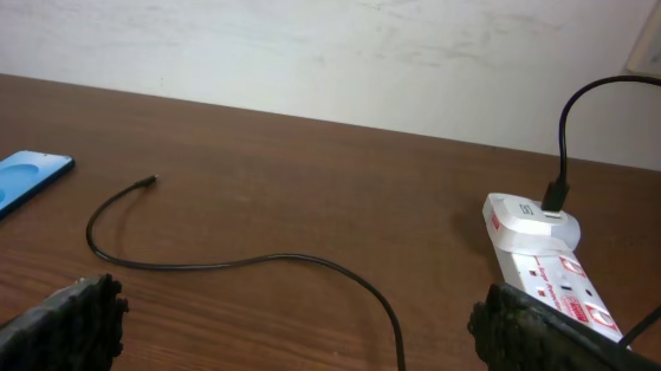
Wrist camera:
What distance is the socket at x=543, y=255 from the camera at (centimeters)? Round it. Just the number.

34

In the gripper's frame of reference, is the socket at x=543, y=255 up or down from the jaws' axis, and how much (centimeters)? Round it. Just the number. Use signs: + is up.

-15

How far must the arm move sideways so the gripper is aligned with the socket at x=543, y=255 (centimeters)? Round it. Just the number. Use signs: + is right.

21

